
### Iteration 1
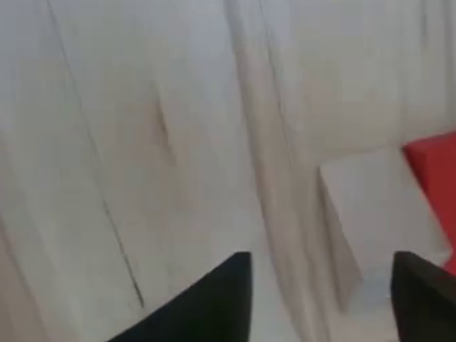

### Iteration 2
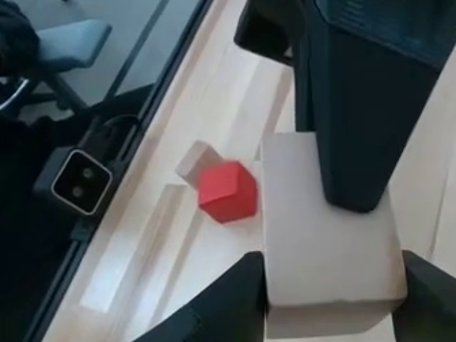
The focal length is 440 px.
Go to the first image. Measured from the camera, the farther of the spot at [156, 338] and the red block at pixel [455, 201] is the red block at pixel [455, 201].
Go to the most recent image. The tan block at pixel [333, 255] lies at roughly 91 millimetres from the camera.
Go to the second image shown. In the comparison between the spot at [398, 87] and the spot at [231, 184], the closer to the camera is the spot at [398, 87].
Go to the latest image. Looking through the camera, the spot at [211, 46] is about 459 millimetres away.
